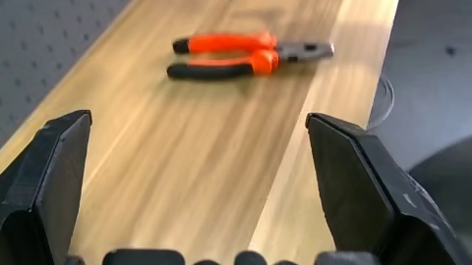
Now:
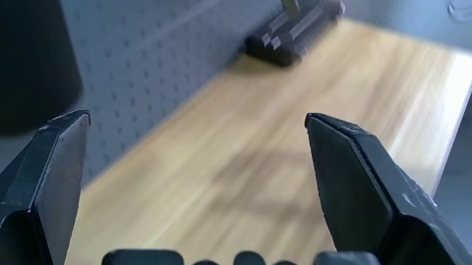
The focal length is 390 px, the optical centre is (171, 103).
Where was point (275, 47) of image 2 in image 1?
out of view
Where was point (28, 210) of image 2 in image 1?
on the gripper
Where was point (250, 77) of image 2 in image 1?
out of view
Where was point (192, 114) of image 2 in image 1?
[130, 20]
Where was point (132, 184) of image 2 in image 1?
[77, 103]
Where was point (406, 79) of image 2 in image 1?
out of view
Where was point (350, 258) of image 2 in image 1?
on the gripper
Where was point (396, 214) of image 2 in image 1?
on the gripper
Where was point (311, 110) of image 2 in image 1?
out of view
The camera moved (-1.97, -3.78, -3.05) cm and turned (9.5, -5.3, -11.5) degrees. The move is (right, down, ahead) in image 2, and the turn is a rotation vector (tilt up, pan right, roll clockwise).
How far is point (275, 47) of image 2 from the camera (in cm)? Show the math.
In image 1: out of view, so can't triangulate
Depth ~ 56.1 cm
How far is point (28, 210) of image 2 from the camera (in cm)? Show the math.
In image 1: it moves with the camera, so can't triangulate
Depth ~ 7.8 cm
